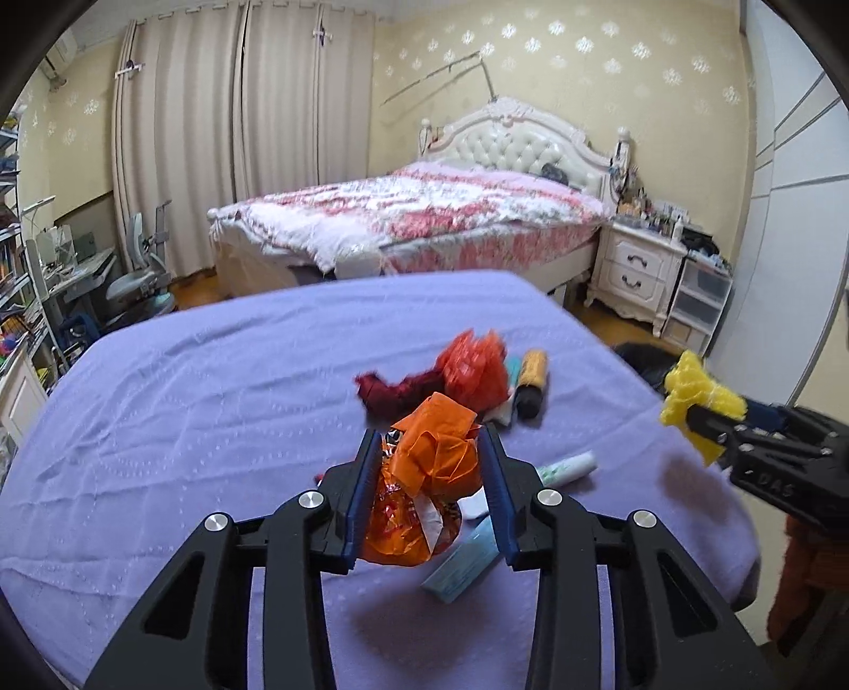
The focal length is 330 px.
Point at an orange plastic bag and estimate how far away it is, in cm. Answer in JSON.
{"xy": [473, 365], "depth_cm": 22.5}
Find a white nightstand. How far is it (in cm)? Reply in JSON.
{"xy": [638, 264], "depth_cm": 150.5}
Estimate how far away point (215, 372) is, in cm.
28.0
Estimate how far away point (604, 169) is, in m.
1.664
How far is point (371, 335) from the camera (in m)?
0.340
